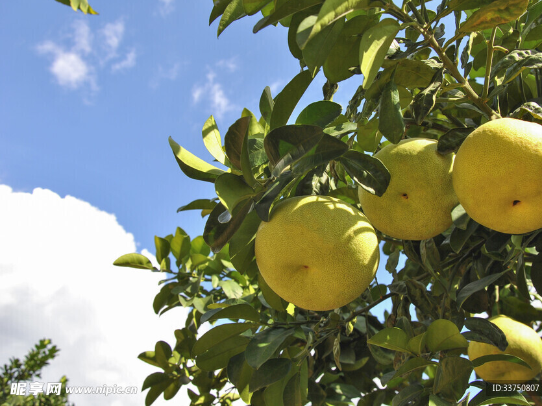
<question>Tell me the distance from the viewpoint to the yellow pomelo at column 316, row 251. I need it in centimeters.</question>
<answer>71.6 cm</answer>
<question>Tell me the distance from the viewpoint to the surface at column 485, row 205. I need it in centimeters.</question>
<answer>72.6 cm</answer>
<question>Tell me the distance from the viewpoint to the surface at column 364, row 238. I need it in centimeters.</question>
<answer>74.9 cm</answer>
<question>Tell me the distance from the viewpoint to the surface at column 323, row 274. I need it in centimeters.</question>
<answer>72.5 cm</answer>
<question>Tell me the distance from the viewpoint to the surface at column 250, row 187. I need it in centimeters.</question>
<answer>71.0 cm</answer>
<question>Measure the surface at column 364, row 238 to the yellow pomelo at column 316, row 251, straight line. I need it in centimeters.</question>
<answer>6.7 cm</answer>
